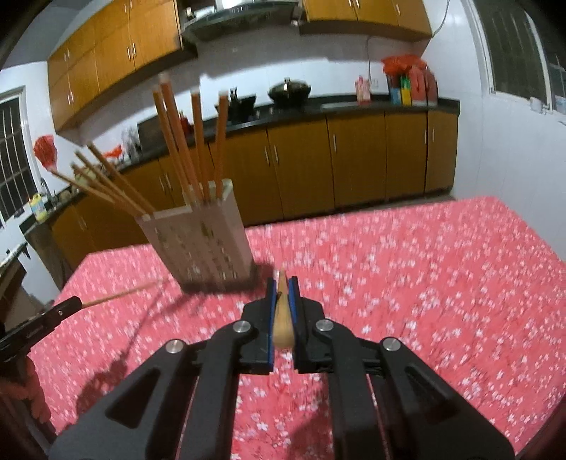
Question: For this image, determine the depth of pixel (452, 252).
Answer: 277mm

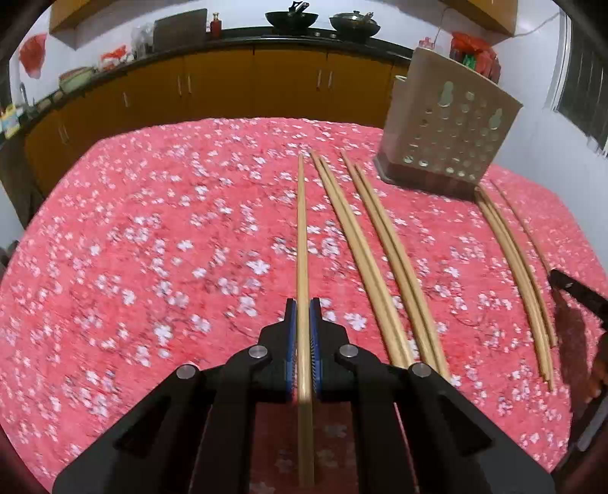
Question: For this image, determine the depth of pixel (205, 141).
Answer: 249mm

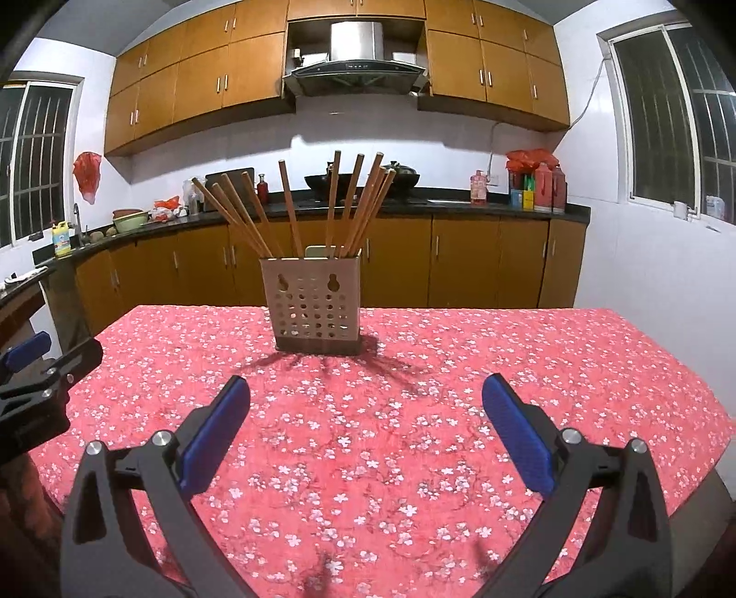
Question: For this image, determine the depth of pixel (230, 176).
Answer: 1768mm

